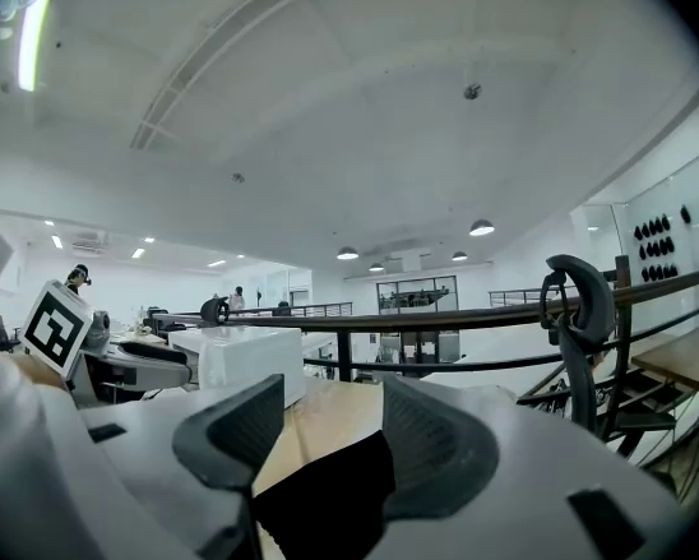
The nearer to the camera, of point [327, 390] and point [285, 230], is point [327, 390].
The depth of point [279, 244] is 14.6 ft.
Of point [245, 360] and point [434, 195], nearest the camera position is point [245, 360].
